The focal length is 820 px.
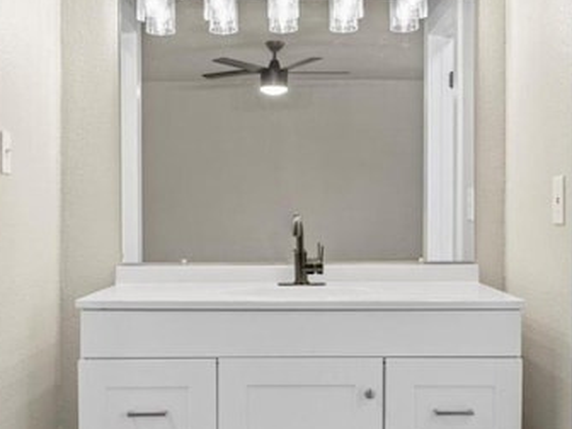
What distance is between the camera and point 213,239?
265cm

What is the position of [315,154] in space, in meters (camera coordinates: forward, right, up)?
(2.65, 0.10, 0.19)

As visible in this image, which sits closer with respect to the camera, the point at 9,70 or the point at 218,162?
the point at 9,70

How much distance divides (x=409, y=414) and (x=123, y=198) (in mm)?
1171

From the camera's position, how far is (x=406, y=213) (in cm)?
264

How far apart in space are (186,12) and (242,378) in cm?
125

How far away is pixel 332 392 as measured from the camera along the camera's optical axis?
2.04m

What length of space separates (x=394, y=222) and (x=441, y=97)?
430 mm

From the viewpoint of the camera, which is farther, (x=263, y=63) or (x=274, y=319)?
(x=263, y=63)

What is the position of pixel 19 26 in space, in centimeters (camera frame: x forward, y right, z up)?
(222, -71, 50)

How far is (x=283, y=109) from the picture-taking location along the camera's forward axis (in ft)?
8.72

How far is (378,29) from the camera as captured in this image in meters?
2.67

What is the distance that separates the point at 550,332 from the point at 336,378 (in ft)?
1.94

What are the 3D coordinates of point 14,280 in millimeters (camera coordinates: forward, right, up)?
(2163, -717, -174)

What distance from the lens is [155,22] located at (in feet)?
8.69

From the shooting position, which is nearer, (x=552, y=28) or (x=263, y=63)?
(x=552, y=28)

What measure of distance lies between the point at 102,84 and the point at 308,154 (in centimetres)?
70

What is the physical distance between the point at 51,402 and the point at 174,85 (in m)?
1.08

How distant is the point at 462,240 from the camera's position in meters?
2.63

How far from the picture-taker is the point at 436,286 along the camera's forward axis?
2.57 m

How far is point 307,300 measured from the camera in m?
2.05
